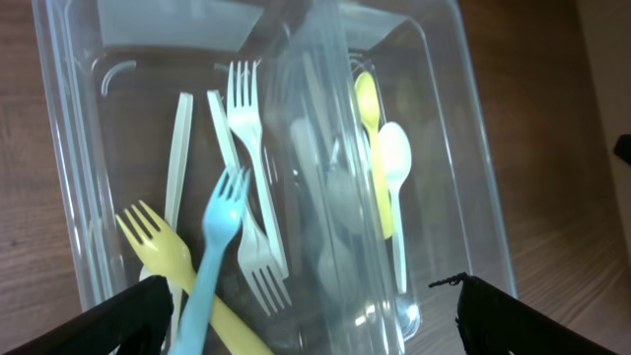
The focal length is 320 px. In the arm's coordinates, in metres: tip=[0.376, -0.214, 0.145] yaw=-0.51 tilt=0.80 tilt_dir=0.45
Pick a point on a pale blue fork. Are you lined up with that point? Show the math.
Pale blue fork: pixel (229, 197)
Spot straight below the gripper: (206, 256)
Error right in the image ≈ 0.015 m
Error up in the image ≈ 0.043 m
Image right, in the arm's axes = (cos(yaw), sin(yaw)) = (cos(-0.51), sin(-0.51)) = (0.873, -0.488)
Image up, in the arm's axes = (-sin(yaw), cos(yaw)) = (0.488, 0.873)
Move = error right · image right + error up · image up = 0.015 · (0.873, -0.488) + 0.043 · (0.488, 0.873) = (0.034, 0.030) m
New position = tip + move = (0.376, -0.214) + (0.034, 0.030) = (0.410, -0.184) m
Distance to move = √(0.034² + 0.030²) = 0.045 m
Lined up (within 0.02 m)? 0.045 ≥ 0.02, so no
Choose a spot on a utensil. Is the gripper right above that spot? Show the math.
Utensil: pixel (244, 118)
Spot straight below the gripper: (206, 256)
Error right in the image ≈ 0.023 m
Error up in the image ≈ 0.106 m
Image right, in the arm's axes = (cos(yaw), sin(yaw)) = (cos(-0.51), sin(-0.51)) = (0.873, -0.488)
Image up, in the arm's axes = (-sin(yaw), cos(yaw)) = (0.488, 0.873)
Move = error right · image right + error up · image up = 0.023 · (0.873, -0.488) + 0.106 · (0.488, 0.873) = (0.072, 0.081) m
New position = tip + move = (0.376, -0.214) + (0.072, 0.081) = (0.448, -0.133) m
Distance to move = √(0.072² + 0.081²) = 0.108 m
Lined up (within 0.02 m)? 0.108 ≥ 0.02, so no
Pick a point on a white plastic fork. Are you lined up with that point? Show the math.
White plastic fork: pixel (257, 262)
Spot straight below the gripper: (206, 256)
Error right in the image ≈ 0.041 m
Error up in the image ≈ -0.006 m
Image right, in the arm's axes = (cos(yaw), sin(yaw)) = (cos(-0.51), sin(-0.51)) = (0.873, -0.488)
Image up, in the arm's axes = (-sin(yaw), cos(yaw)) = (0.488, 0.873)
Move = error right · image right + error up · image up = 0.041 · (0.873, -0.488) + (-0.006) · (0.488, 0.873) = (0.033, -0.025) m
New position = tip + move = (0.376, -0.214) + (0.033, -0.025) = (0.409, -0.239) m
Distance to move = √(0.033² + (-0.025)²) = 0.041 m
Lined up (within 0.02 m)? 0.041 ≥ 0.02, so no
